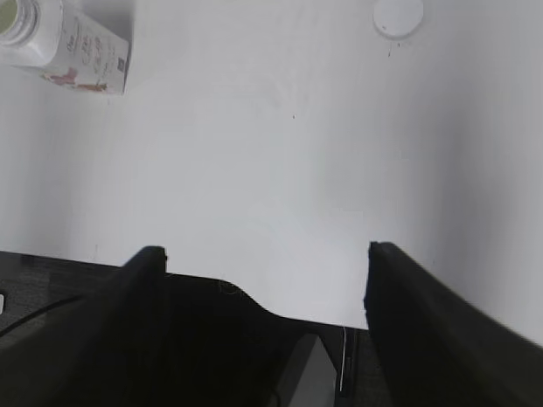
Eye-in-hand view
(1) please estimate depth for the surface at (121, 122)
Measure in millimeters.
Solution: 408 mm from the camera.
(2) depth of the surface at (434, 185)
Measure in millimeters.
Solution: It's roughly 339 mm from the lens.
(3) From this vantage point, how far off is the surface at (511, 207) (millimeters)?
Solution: Close to 325 mm.
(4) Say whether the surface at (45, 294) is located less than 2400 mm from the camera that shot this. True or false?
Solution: True
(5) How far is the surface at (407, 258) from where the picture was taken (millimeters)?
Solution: Somewhere near 106 mm.
